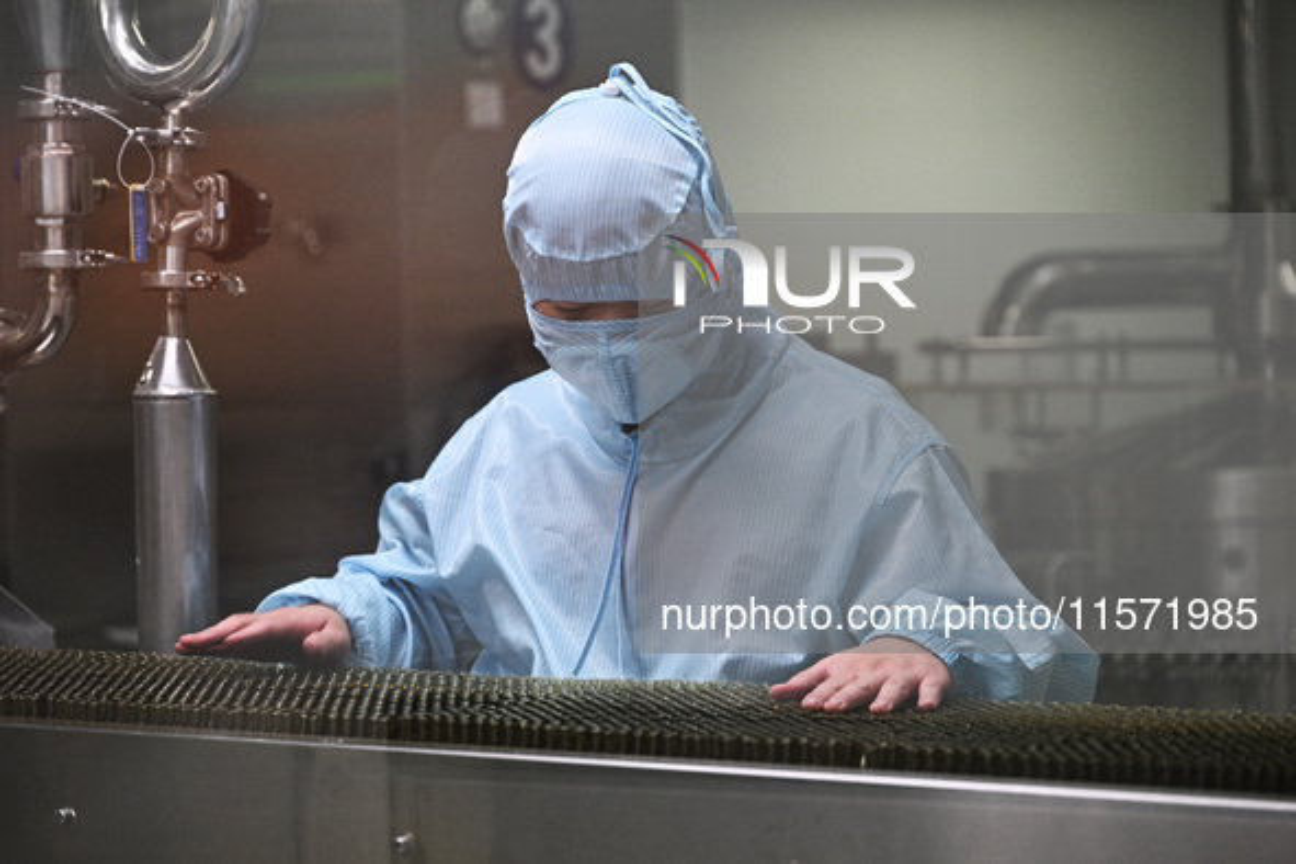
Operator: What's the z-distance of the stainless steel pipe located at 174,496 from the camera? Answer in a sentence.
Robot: From where the picture was taken, the stainless steel pipe located at 174,496 is about 2.45 m away.
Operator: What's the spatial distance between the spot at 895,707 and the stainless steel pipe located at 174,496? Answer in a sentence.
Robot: The straight-line distance between the spot at 895,707 and the stainless steel pipe located at 174,496 is 0.84 m.
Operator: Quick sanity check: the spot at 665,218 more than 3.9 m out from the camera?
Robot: No
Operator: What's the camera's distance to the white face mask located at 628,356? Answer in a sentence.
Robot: Measured from the camera, the white face mask located at 628,356 is 2.22 m away.
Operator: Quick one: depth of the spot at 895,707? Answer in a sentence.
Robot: In camera coordinates, the spot at 895,707 has a depth of 2.08 m.
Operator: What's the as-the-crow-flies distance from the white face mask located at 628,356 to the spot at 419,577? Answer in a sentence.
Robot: The Euclidean distance from the white face mask located at 628,356 to the spot at 419,577 measures 0.35 m.
